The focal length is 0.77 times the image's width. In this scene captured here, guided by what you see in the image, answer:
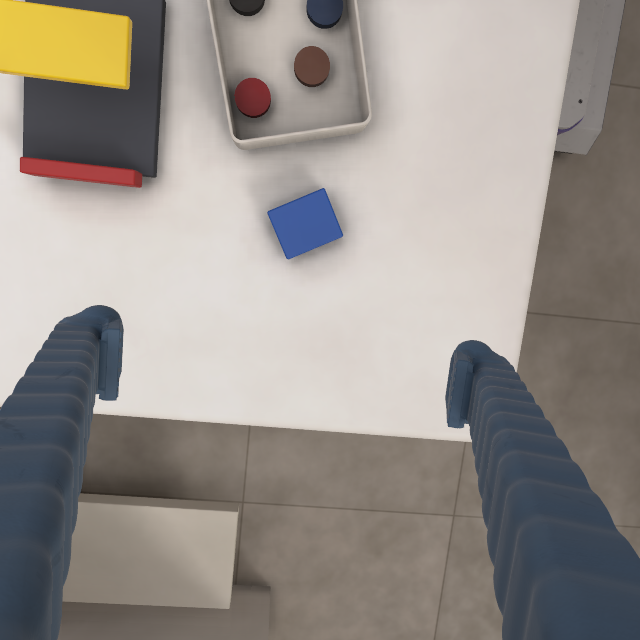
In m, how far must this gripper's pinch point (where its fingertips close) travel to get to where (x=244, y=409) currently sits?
0.249

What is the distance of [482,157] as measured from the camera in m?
0.507

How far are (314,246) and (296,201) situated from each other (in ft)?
0.150

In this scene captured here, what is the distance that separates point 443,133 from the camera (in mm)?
501

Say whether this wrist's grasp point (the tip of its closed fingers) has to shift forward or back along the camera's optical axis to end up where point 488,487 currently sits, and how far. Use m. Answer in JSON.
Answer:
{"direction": "back", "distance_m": 0.140}

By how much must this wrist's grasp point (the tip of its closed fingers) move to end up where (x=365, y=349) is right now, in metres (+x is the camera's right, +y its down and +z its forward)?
(0.067, 0.006, 0.229)

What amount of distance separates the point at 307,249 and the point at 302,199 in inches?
1.87

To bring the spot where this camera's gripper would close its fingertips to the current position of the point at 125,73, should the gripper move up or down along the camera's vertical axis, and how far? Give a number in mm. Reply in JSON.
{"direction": "up", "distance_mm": 211}

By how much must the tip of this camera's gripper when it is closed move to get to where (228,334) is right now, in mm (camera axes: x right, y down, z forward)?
(-76, -10, 217)

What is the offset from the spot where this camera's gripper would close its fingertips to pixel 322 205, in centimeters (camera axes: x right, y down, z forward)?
(2.1, -13.5, 17.7)

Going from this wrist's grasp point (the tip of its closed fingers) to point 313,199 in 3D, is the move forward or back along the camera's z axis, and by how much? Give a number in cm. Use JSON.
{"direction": "forward", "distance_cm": 17.5}

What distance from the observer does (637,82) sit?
50.03 inches

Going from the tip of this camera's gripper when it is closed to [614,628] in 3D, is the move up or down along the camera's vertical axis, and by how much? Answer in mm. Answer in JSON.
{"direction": "down", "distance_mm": 23}

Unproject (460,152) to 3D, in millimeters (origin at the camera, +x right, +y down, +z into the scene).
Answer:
(142, -169, 505)

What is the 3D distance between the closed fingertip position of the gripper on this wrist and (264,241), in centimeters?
23.2

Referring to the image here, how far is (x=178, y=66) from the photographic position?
0.474 meters

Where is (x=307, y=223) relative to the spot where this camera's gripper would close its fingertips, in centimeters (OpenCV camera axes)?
(0.6, -11.8, 17.9)

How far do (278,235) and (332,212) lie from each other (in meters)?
0.056

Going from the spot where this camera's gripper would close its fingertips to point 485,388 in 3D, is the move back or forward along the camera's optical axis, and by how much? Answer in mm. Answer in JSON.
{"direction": "back", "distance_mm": 76}

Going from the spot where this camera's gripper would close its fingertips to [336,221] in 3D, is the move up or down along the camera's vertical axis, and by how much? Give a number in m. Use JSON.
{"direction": "up", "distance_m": 0.120}
